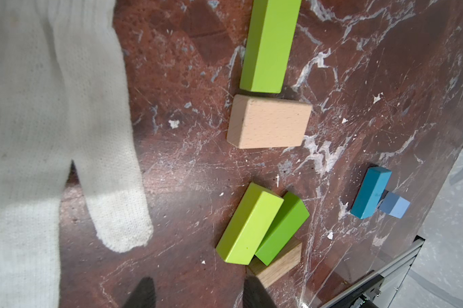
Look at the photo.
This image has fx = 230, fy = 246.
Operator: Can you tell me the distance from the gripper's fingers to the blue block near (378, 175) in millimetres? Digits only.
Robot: 270
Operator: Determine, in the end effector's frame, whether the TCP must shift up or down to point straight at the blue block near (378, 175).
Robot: down
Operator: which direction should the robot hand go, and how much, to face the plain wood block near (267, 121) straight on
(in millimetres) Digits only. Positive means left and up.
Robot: (-43, 43)
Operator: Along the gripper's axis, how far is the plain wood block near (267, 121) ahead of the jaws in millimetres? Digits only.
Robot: 77
